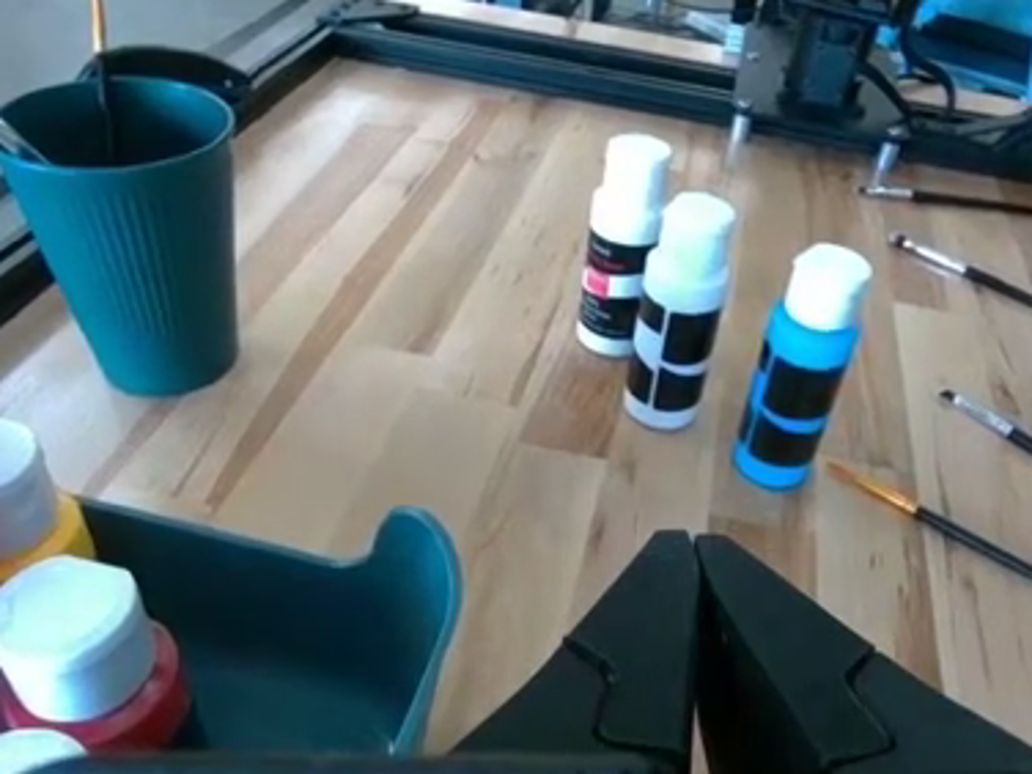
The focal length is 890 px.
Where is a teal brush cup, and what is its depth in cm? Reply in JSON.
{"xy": [135, 223], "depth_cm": 30.8}
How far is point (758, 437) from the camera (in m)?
0.36
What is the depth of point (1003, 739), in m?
0.06
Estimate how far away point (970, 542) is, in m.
0.36
